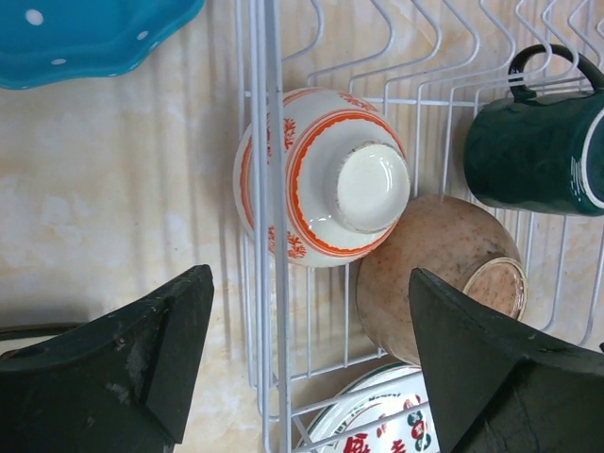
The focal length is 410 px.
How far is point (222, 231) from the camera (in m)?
0.27
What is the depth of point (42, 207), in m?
0.22
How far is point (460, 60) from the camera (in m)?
0.34
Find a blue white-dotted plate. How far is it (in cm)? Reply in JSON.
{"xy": [22, 42], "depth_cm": 19.9}
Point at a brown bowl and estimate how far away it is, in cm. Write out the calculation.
Position in the image: (449, 240)
Endpoints: (357, 308), (511, 238)
Apparent size = √((511 − 357)² + (308 − 238)²) = 169 px
Actual size ≈ 11.6 cm
Depth = focal length × actual size ÷ apparent size = 410 × 11.6 ÷ 169 = 28.1 cm
